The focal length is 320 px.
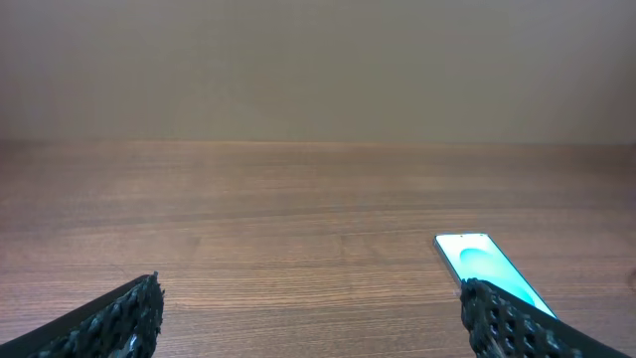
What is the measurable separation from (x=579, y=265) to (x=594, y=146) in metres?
0.476

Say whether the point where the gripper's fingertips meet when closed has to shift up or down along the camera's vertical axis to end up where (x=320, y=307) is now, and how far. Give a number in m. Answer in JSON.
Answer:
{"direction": "down", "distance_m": 0.085}

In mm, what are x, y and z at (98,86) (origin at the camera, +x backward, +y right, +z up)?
(-540, -372, 159)

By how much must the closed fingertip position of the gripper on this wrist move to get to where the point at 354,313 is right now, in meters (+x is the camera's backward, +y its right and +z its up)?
(-0.201, 0.034, -0.089)

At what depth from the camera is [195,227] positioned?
389 millimetres

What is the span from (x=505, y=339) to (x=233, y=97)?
0.563 meters

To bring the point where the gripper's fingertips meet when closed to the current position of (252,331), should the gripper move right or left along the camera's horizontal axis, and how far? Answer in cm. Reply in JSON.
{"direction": "left", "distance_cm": 5.5}

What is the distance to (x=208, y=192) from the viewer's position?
0.458 m

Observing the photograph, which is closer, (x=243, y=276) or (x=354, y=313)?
(x=354, y=313)

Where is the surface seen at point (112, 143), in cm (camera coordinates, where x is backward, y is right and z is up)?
(-57.4, -37.0, 6.5)

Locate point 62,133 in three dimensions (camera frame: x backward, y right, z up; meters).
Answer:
(-0.575, -0.463, 0.083)

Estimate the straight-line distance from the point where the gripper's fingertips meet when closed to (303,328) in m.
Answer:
0.208

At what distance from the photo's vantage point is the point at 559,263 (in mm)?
368

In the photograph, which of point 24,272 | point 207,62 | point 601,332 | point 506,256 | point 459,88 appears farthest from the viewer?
point 459,88

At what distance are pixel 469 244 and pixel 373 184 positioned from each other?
0.169 m

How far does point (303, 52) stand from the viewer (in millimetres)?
544

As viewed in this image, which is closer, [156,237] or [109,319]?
[109,319]

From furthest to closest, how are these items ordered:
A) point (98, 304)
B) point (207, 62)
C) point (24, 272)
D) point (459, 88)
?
1. point (459, 88)
2. point (207, 62)
3. point (24, 272)
4. point (98, 304)

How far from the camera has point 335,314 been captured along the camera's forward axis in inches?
11.57

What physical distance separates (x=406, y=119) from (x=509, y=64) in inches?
8.20

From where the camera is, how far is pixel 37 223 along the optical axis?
379 mm

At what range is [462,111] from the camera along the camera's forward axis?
0.632 m

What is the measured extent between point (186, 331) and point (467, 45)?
1.973 ft

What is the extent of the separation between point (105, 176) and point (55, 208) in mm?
85

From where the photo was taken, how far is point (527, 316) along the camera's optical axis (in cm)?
7.2

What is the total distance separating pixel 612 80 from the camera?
2.065ft

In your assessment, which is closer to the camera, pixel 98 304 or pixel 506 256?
pixel 98 304
